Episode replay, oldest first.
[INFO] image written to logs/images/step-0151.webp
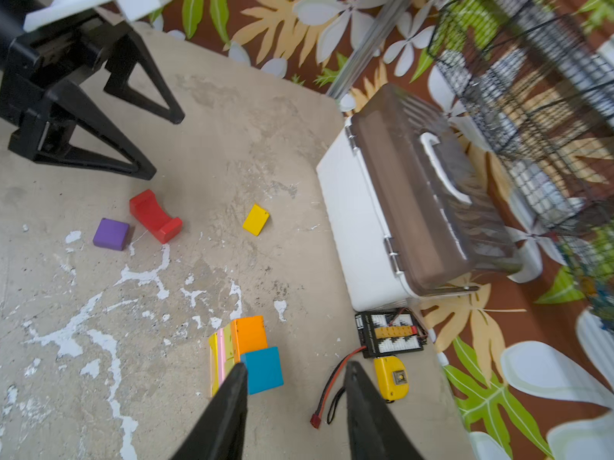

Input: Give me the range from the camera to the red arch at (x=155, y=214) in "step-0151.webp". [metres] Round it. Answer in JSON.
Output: {"estimate_m": 0.34}
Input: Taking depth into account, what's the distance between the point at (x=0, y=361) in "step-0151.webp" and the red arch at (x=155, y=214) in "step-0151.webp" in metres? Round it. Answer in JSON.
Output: {"estimate_m": 0.19}
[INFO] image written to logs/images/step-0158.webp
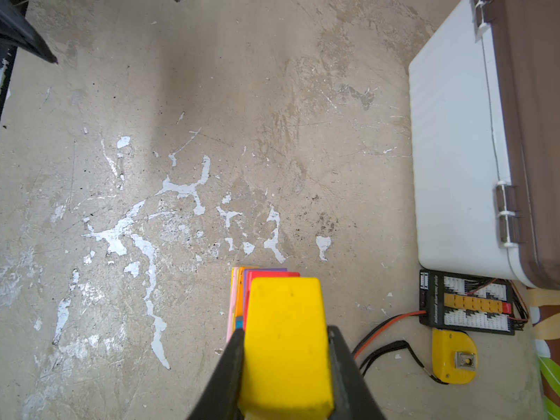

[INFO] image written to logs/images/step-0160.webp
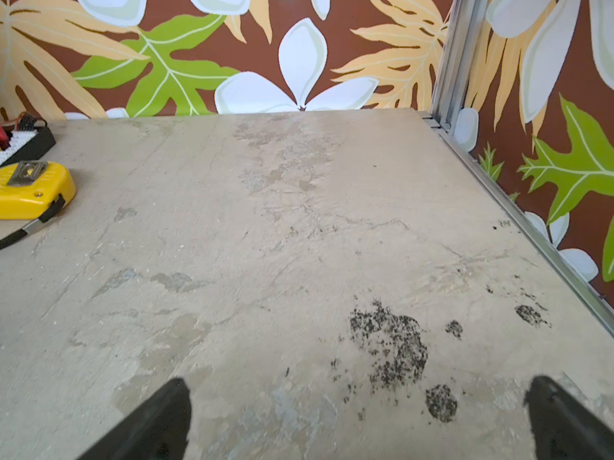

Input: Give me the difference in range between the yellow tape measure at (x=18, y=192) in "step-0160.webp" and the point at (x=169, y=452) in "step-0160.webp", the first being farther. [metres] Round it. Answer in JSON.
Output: {"estimate_m": 0.20}
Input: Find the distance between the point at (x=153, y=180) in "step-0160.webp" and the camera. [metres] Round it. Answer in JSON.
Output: {"estimate_m": 0.35}
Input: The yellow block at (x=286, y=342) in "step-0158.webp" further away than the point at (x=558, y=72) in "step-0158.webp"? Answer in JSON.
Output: {"estimate": false}
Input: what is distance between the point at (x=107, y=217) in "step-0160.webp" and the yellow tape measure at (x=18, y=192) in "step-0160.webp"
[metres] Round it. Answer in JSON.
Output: {"estimate_m": 0.06}
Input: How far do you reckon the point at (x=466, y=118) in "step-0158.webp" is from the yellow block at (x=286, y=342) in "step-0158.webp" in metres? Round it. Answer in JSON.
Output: {"estimate_m": 0.31}
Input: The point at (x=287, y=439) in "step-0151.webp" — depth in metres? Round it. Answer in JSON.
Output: {"estimate_m": 0.32}
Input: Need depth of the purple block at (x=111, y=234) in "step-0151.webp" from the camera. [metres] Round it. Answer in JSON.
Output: {"estimate_m": 0.30}
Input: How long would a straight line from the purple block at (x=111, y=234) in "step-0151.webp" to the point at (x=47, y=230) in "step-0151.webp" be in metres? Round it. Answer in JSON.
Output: {"estimate_m": 0.06}
